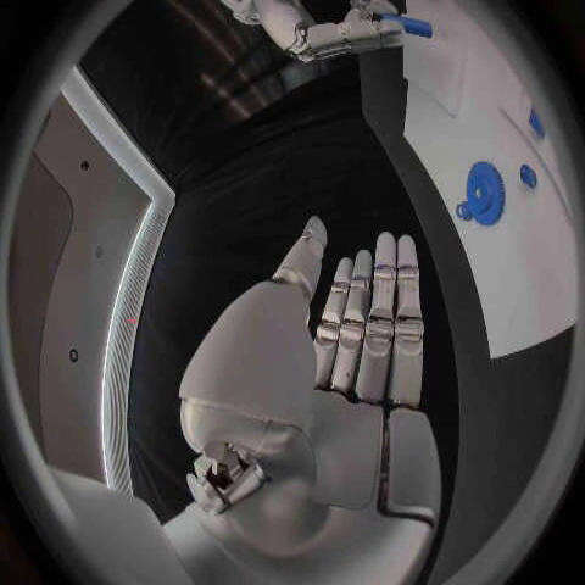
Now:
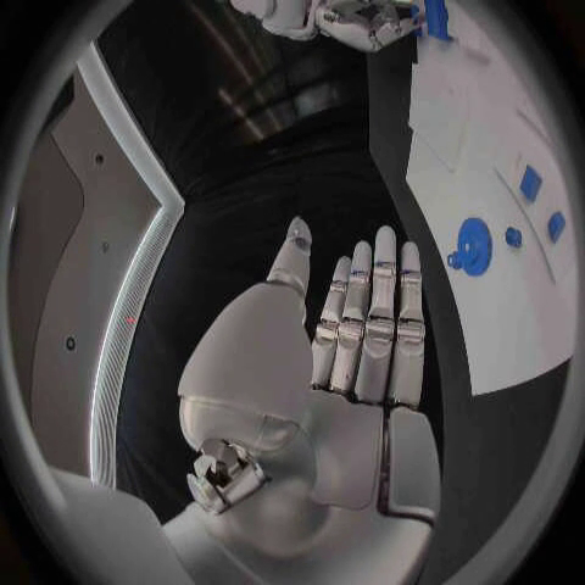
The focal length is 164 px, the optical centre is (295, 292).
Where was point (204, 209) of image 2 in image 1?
[195, 197]
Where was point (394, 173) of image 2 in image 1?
[391, 132]
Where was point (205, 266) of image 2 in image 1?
[199, 254]
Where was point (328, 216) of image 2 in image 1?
[323, 187]
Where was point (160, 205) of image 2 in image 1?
[150, 200]
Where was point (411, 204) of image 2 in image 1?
[411, 160]
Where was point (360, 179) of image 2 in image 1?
[354, 147]
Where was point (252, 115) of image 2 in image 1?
[237, 94]
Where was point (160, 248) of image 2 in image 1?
[154, 244]
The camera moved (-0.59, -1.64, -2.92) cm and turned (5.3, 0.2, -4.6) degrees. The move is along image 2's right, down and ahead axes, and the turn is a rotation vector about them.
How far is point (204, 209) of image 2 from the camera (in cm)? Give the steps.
Same point in image 1: (195, 197)
Lens distortion: too large to triangulate
Depth ~ 124.2 cm
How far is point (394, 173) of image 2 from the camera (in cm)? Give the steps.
Same point in image 1: (391, 132)
Lens distortion: too large to triangulate
Depth ~ 36.4 cm
